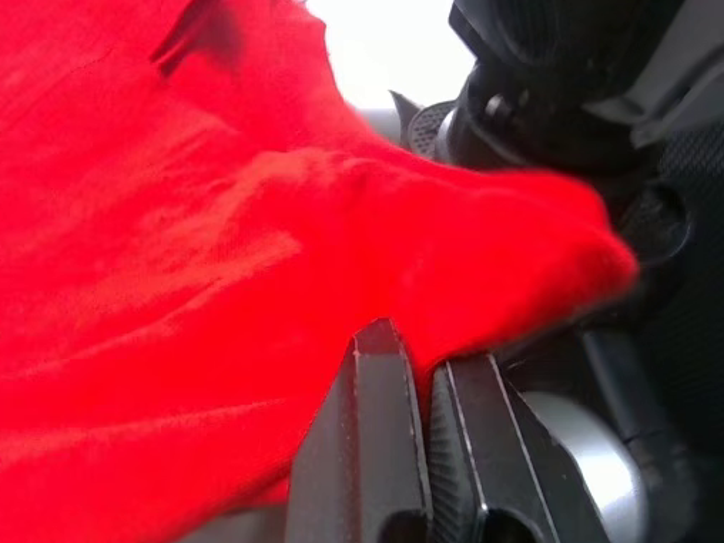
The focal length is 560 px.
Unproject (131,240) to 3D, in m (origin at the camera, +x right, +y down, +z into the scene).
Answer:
(-0.056, -0.008, 0.135)

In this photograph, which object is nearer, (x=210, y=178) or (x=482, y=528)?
(x=482, y=528)

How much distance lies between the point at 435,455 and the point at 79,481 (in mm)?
58

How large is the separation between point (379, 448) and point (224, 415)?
0.041 metres

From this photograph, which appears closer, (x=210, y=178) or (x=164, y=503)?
(x=164, y=503)

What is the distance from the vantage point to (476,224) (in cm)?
9.0

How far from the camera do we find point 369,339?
0.078m

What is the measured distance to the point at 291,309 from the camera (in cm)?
10.9

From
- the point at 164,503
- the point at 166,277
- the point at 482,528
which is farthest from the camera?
the point at 166,277

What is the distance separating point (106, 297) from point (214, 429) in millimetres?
48

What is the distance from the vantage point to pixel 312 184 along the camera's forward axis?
12.3 centimetres

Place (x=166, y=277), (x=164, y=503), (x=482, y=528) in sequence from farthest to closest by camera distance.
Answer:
(x=166, y=277)
(x=164, y=503)
(x=482, y=528)

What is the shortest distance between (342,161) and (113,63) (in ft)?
0.316

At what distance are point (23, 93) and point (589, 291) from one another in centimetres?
17.1

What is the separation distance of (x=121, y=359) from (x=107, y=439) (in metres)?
0.017

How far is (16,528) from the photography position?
0.084m

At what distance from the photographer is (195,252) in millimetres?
124

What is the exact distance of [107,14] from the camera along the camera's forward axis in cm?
18.4

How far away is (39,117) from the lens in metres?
0.163

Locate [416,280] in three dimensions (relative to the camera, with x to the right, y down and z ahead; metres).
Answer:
(0.009, 0.001, 0.088)

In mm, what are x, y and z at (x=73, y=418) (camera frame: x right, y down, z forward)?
(-53, 27, 99)

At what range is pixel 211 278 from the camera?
0.115 meters

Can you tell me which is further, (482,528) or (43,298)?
(43,298)
